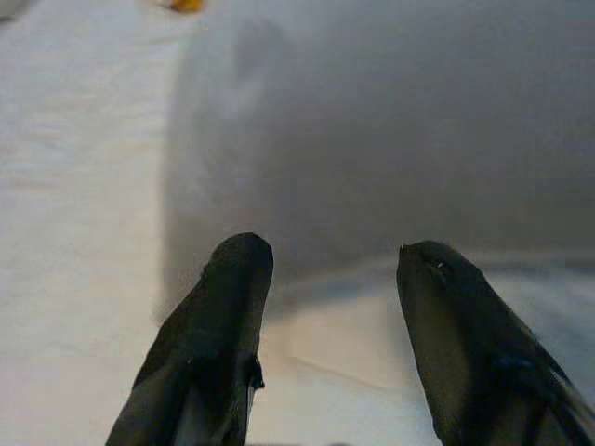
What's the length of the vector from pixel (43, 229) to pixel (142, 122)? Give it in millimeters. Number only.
165
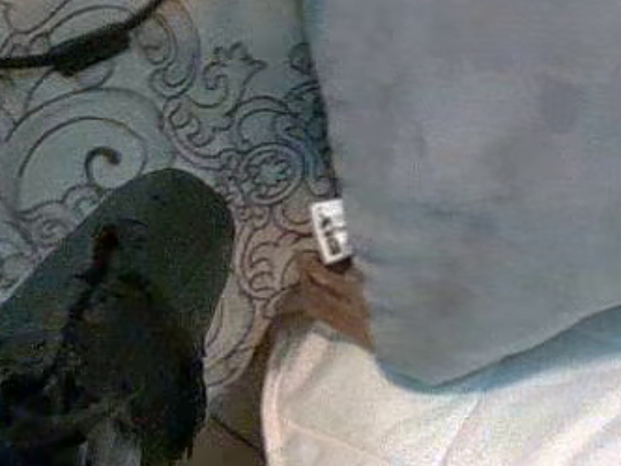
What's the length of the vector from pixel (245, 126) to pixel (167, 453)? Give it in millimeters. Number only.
301
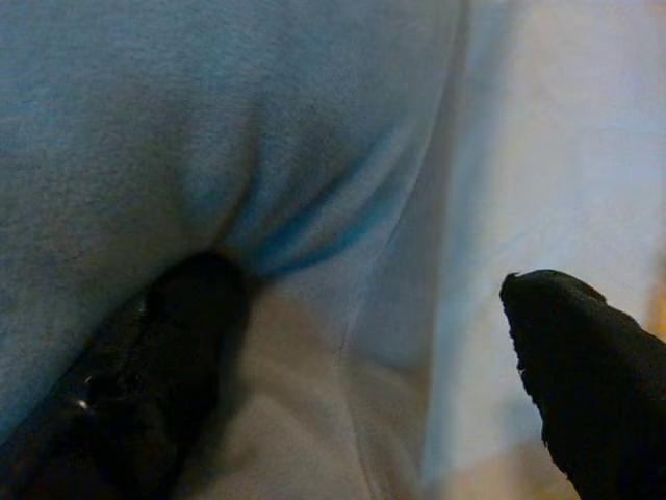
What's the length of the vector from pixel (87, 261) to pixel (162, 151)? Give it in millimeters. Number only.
20
